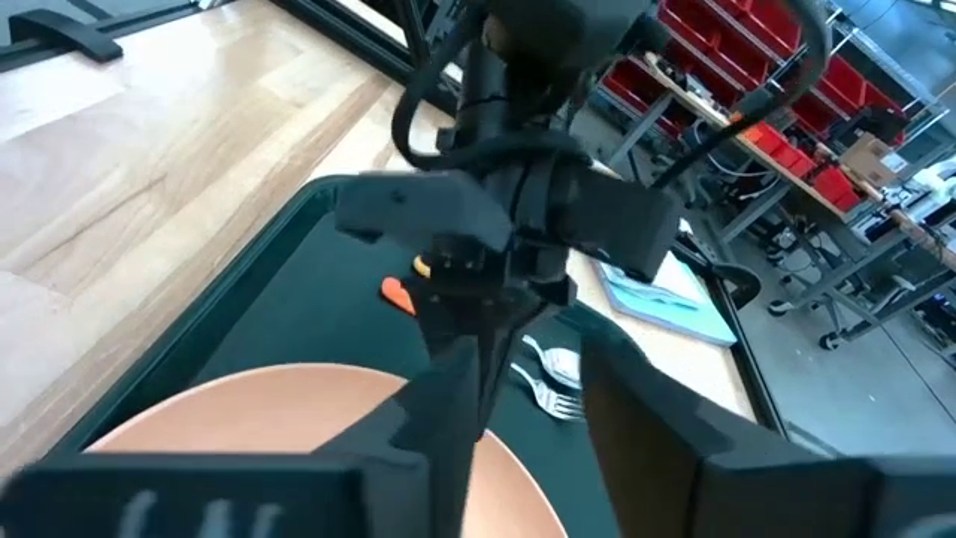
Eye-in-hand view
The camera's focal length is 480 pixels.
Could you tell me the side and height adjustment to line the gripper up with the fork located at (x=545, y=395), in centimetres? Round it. 4 cm to the right, 16 cm down
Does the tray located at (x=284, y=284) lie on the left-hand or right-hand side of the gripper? left
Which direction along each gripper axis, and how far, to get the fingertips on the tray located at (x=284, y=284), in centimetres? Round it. 14 cm to the left, 6 cm down, 19 cm forward
